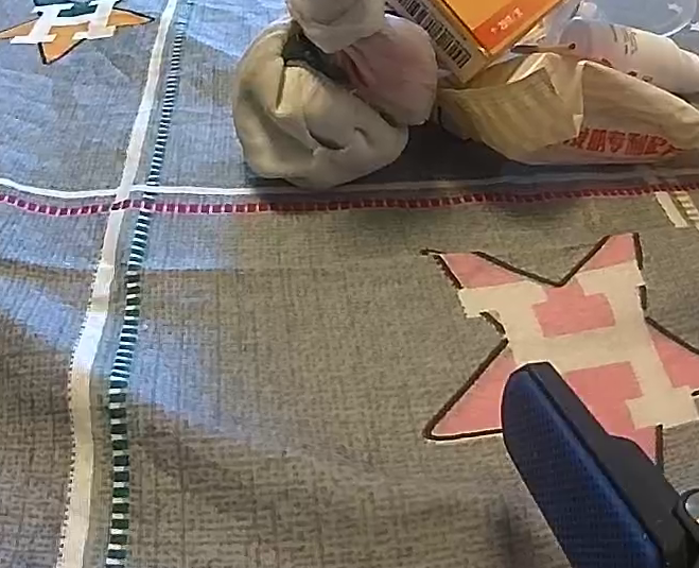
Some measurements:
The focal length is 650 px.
Question: How far into the scene is the desk @ (283, 534), counting from the camera? Reply in plain English.
Answer: The desk @ (283, 534) sits about 5.5 inches away.

Question: The surface at (30, 549) — depth? Reply in plain English.
Answer: Somewhere near 5.2 inches.

Question: So how much further back is the surface at (31, 64) than the surface at (48, 340), then? Reply in plain English.
Answer: About 4.8 inches.

Question: how far between the desk @ (283, 534) and the surface at (30, 549)
Reply in plain English.
Answer: 2.3 inches

Question: Tell me the distance from the viewpoint to the surface at (440, 45). Reply in plain English.
Answer: About 8.4 inches from the camera.

